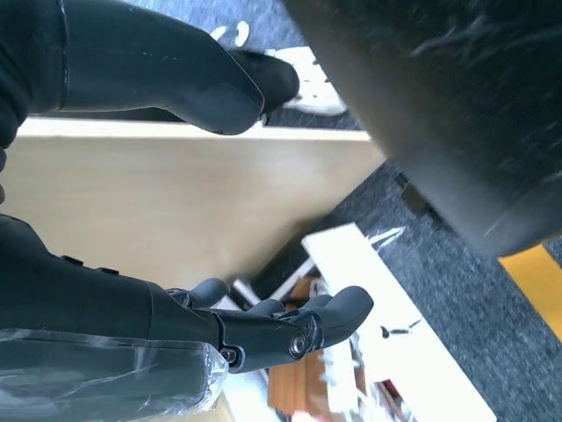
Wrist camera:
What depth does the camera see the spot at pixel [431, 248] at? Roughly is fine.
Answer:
roughly 61 cm
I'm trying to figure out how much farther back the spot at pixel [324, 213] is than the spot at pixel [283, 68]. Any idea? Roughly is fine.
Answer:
roughly 10 cm
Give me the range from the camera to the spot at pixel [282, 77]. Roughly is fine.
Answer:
roughly 59 cm
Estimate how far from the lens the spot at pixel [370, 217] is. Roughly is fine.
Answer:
roughly 67 cm
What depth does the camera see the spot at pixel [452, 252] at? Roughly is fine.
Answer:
roughly 59 cm
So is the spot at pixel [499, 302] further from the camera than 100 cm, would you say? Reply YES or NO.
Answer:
NO
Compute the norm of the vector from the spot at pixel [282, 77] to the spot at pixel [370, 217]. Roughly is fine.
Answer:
roughly 28 cm
